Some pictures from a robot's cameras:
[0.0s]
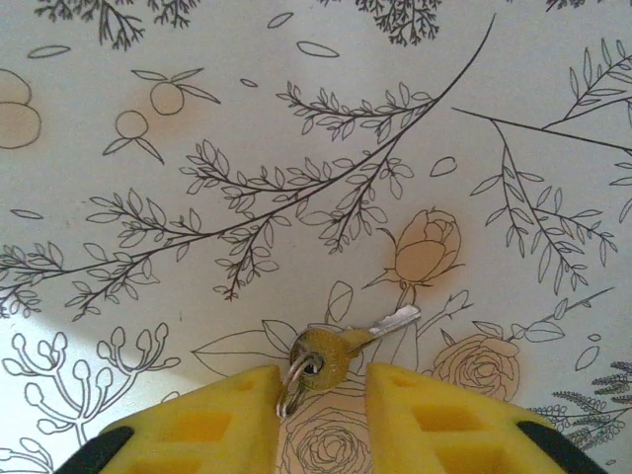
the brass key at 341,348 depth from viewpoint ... 92mm
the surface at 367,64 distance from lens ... 84mm
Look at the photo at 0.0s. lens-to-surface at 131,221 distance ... 82mm
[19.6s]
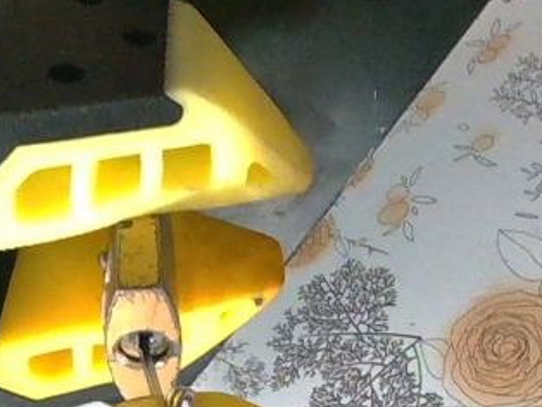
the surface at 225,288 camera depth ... 135mm
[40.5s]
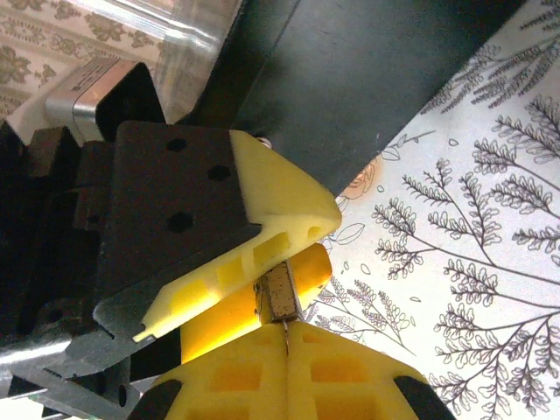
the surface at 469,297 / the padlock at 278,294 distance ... 66mm
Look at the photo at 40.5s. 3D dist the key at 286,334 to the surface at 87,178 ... 63mm
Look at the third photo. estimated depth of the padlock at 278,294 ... 91mm
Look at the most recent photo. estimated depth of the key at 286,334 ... 82mm
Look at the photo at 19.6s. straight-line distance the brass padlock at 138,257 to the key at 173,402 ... 27mm
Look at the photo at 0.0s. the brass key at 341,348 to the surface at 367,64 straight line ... 65mm
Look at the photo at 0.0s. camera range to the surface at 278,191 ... 86mm
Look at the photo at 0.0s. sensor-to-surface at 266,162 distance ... 85mm
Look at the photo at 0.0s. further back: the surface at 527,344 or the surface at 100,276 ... The surface at 527,344
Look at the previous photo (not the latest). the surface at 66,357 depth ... 132mm
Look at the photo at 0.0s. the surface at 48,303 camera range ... 83mm
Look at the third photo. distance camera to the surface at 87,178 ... 87mm
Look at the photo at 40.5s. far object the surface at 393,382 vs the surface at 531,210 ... The surface at 531,210
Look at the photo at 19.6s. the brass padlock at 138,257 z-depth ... 106mm
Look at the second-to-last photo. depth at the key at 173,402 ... 86mm
